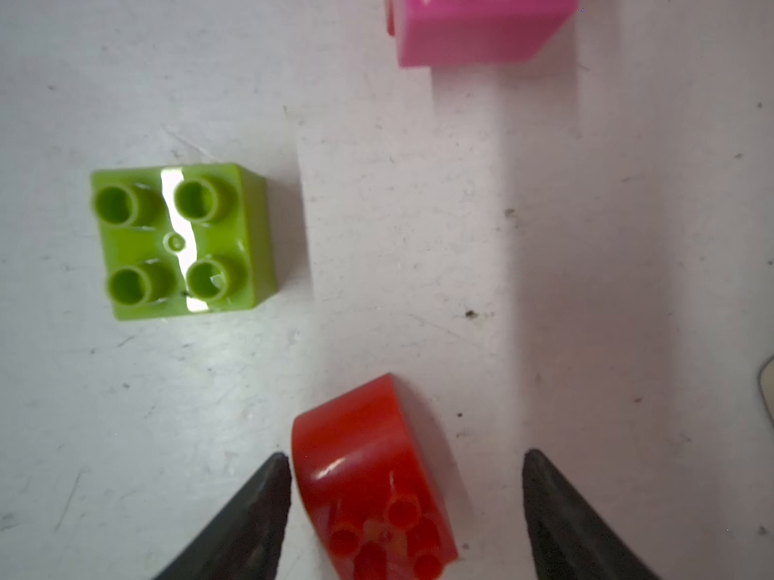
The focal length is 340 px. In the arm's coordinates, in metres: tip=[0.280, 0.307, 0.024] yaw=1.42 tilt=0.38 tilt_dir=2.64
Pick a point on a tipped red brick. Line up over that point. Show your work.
Tipped red brick: pixel (371, 462)
Where the gripper would land: (413, 470)
Offset right in the image ~ -0.011 m
Offset up in the image ~ 0.007 m
Image right, in the arm's axes = (cos(yaw), sin(yaw)) = (cos(1.42), sin(1.42)) = (0.150, 0.989)
Image up, in the arm's axes = (-sin(yaw), cos(yaw)) = (-0.989, 0.150)
Move = offset right * image right + offset up * image up = -0.011 * (0.150, 0.989) + 0.007 * (-0.989, 0.150) = (-0.009, -0.010) m
New position = tip + move = (0.280, 0.307) + (-0.009, -0.010) = (0.271, 0.297) m
Length of the move = sqrt((-0.009)**2 + (-0.010)**2) = 0.013 m
Lined up already (within 0.02 m)? 0.013 < 0.02, so yes
